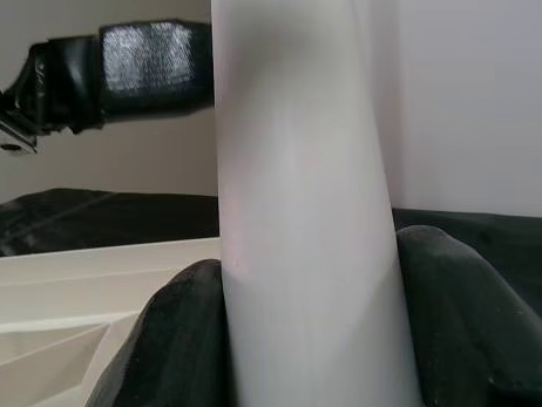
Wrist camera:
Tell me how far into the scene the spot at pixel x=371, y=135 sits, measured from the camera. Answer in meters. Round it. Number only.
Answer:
0.09
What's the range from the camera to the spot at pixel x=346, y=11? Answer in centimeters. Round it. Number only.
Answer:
10
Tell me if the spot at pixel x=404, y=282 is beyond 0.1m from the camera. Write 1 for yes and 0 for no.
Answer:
0
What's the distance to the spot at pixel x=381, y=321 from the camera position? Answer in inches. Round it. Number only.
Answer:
3
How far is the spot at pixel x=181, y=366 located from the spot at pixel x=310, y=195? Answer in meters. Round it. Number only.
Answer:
0.03
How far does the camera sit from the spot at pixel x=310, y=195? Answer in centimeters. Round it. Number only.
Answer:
8
